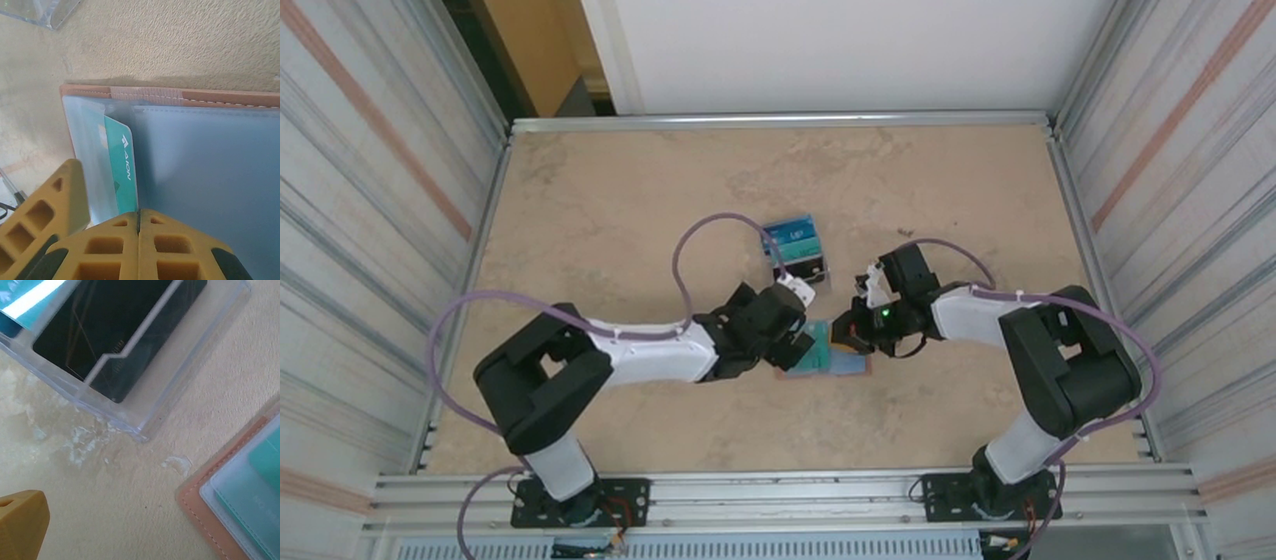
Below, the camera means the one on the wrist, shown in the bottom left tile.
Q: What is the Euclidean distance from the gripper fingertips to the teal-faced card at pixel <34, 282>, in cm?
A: 11.2cm
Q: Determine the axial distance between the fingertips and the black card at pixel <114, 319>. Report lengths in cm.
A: 5.5cm
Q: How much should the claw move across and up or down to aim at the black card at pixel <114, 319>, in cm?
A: 2.7cm left / 5.5cm up
